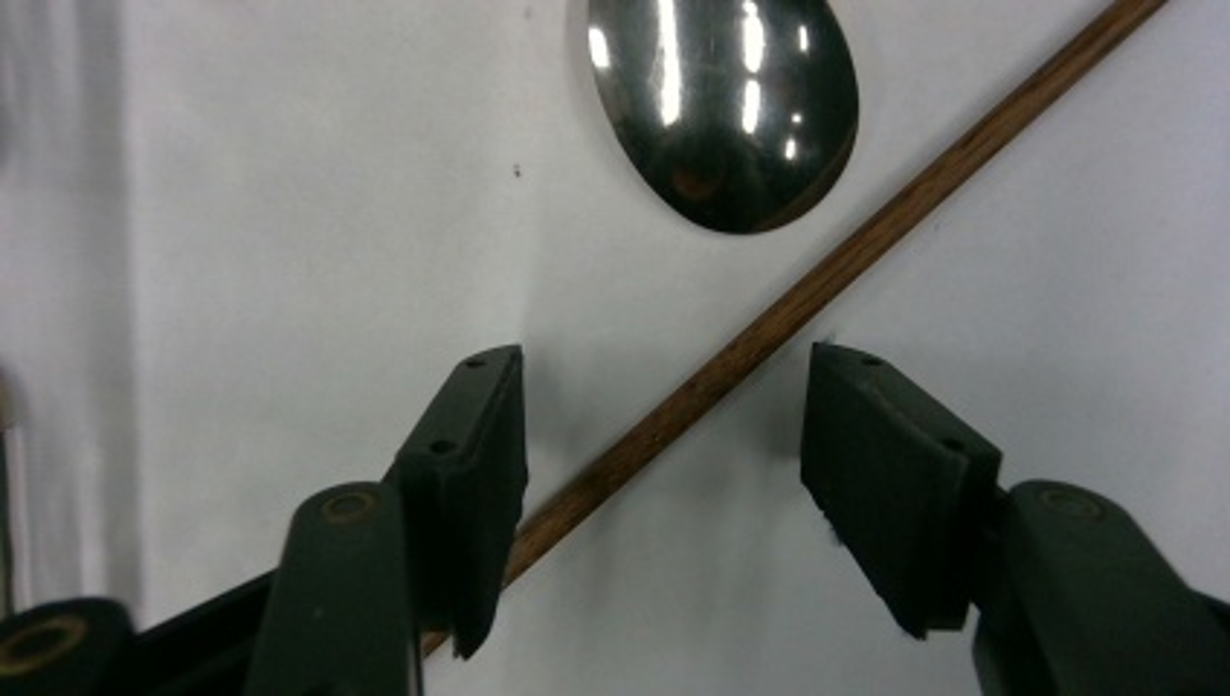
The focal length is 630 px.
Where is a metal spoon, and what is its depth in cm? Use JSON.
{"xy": [723, 73], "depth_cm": 9.9}
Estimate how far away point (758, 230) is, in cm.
10.3
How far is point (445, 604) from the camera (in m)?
0.069
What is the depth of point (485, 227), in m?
0.108
